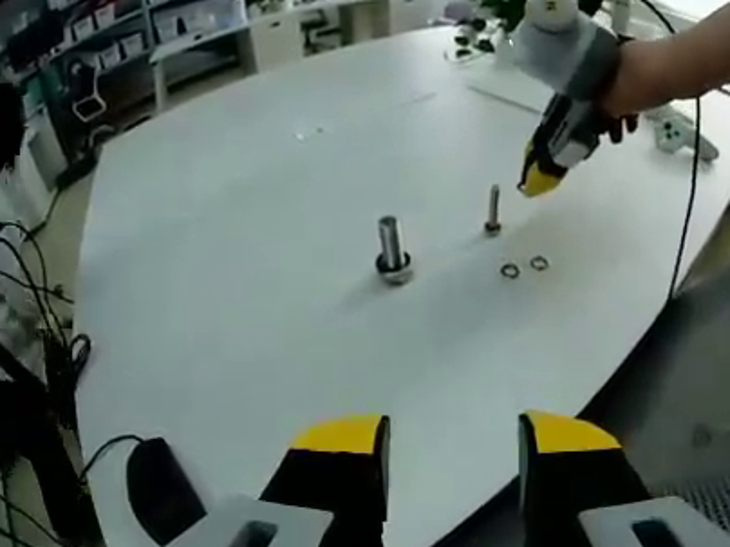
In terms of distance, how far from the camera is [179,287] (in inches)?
16.61

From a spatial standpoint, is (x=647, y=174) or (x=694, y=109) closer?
(x=647, y=174)

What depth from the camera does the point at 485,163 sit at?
50.0cm

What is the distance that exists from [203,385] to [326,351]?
0.126 meters

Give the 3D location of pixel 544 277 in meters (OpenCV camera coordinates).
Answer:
(0.175, 0.005, 0.347)

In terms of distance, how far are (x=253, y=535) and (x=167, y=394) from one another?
1.057 ft

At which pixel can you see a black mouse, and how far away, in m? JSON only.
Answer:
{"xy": [165, 488], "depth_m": 0.246}

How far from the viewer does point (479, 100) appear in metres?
0.664

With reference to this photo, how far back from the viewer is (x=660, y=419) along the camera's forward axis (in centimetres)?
21.9

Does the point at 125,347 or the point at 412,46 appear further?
the point at 412,46

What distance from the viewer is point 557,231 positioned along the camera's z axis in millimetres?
387

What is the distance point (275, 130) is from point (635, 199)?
62.4 cm

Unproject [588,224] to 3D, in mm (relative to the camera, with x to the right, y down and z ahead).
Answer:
(256, -55, 385)

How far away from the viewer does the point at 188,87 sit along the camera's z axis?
401.1cm

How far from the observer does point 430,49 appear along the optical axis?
3.237 ft

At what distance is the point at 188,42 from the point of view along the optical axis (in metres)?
2.364

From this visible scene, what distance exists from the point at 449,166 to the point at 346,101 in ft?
1.132

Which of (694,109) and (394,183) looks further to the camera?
(694,109)
